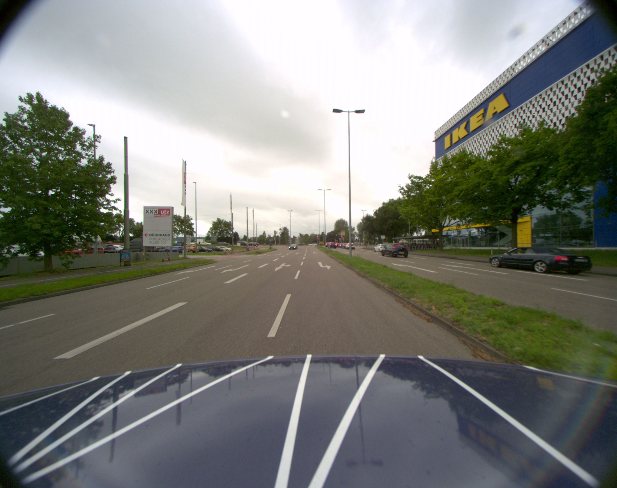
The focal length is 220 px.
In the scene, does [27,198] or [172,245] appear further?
[172,245]

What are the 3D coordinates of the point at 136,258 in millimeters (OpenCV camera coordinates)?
(-20814, 1479, 26028)

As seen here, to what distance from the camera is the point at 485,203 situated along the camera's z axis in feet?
69.7

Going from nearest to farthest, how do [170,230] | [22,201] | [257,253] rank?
[22,201] → [170,230] → [257,253]

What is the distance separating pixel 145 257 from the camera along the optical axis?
22873mm

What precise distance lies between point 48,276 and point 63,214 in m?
3.49

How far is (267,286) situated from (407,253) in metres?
16.5

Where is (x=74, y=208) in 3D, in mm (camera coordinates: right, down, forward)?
(-14736, -2370, 13586)

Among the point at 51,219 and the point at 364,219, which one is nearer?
the point at 51,219

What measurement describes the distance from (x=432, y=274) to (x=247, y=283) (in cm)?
898

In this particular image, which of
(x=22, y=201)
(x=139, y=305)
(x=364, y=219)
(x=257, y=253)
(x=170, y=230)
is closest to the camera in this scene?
(x=139, y=305)

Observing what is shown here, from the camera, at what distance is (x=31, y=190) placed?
11.3 meters

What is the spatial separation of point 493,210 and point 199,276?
1025 inches

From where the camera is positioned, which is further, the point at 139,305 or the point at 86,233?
the point at 86,233

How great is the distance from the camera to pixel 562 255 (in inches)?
409

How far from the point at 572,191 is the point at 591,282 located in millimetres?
9178

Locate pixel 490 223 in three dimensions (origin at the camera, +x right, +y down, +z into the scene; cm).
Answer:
(1927, -242, 2312)

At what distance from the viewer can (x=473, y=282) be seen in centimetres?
875

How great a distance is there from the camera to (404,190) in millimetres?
35310

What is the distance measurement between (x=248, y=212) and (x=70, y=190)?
36158 mm

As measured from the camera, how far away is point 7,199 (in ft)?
34.2

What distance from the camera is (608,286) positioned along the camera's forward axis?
839 cm

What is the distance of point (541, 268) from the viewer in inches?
434
